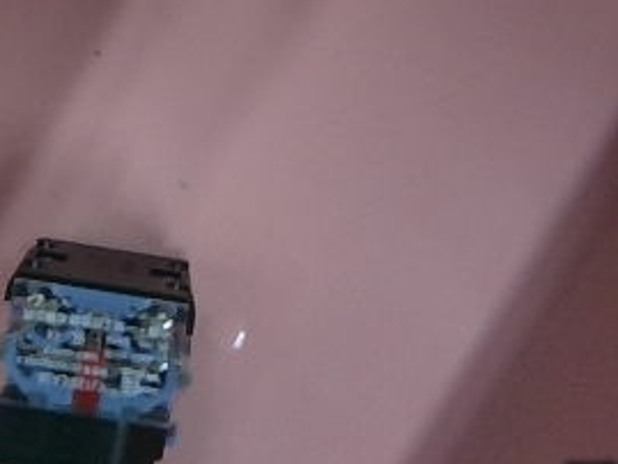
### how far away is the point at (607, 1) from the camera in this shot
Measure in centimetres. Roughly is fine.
22 cm.

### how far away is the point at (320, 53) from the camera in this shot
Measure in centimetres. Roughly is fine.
22 cm.

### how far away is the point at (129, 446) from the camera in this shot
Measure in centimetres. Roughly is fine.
20 cm.

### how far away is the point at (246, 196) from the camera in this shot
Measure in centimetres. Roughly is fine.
22 cm.

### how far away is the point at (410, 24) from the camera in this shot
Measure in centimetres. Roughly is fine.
22 cm.

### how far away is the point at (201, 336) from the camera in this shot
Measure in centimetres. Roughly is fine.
23 cm.

